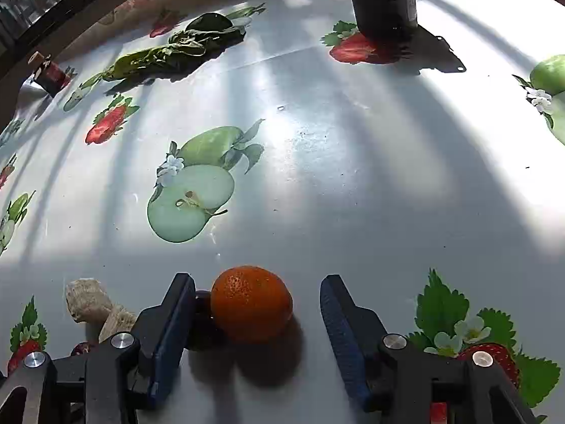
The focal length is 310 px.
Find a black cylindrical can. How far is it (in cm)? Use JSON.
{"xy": [385, 7], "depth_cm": 19.4}
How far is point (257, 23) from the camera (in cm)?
31.0
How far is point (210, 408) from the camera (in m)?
0.110
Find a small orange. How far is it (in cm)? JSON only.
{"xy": [250, 301], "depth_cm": 10.7}
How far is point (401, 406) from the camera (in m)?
0.050
